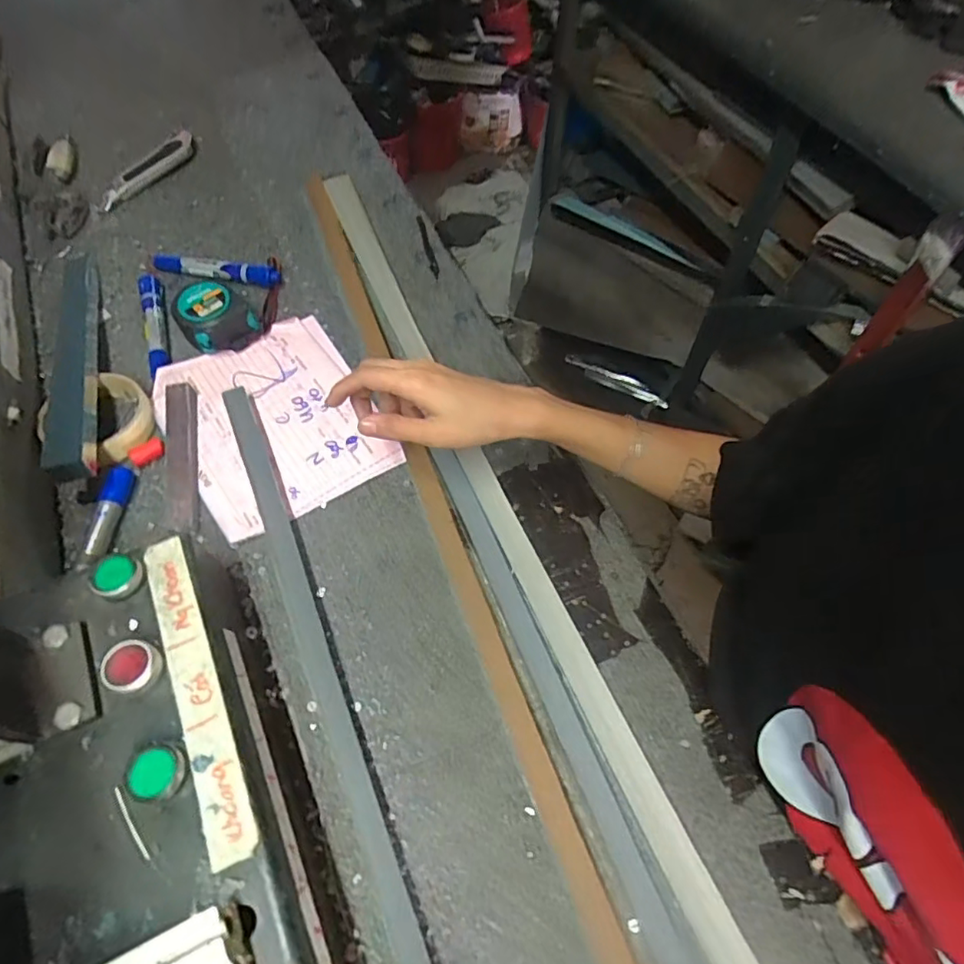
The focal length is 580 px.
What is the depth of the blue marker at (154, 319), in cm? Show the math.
Edges: (148, 272), (161, 368)
Actual span across the line of sight ≈ 9.4 cm
Span in the image = √((161 − 148)² + (368 − 272)²) = 97 px
Depth = focal length × actual span ÷ span in the image = 580 × 9.4 ÷ 97 = 56.2 cm
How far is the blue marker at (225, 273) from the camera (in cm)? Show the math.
Edges: (152, 265), (282, 277)
Actual span across the line of sight ≈ 13.5 cm
Span in the image = √((282 − 152)² + (277 − 265)²) = 131 px
Depth = focal length × actual span ÷ span in the image = 580 × 13.5 ÷ 131 = 59.8 cm
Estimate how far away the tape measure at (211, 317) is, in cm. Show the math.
Edges: (173, 318), (260, 318)
Actual span across the line of sight ≈ 8.3 cm
Span in the image = 260 − 173 = 87 px
Depth = focal length × actual span ÷ span in the image = 580 × 8.3 ÷ 87 = 55.3 cm
